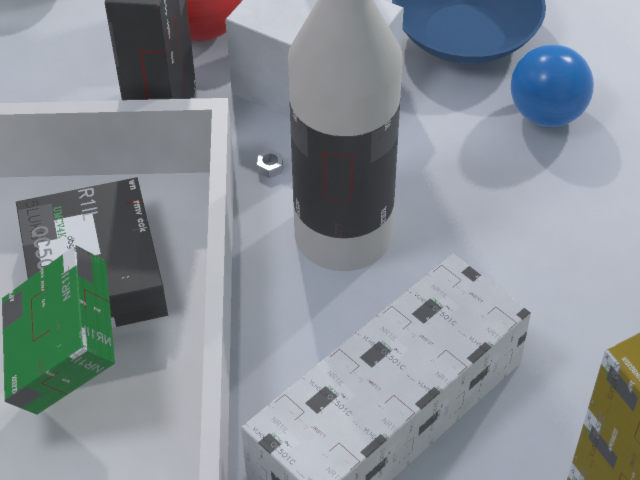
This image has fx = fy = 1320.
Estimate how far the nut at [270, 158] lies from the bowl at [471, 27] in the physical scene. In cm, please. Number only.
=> 23.1
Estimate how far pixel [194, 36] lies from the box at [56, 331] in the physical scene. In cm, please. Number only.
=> 36.7
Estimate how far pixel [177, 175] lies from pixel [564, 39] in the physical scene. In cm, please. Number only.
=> 36.4
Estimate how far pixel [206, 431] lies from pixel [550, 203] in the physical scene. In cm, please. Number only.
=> 36.1
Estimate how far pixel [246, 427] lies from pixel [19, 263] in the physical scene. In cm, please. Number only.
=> 26.2
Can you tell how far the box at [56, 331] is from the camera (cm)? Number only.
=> 84.8
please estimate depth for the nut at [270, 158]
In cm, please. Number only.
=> 106.1
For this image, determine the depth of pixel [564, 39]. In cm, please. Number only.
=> 115.1
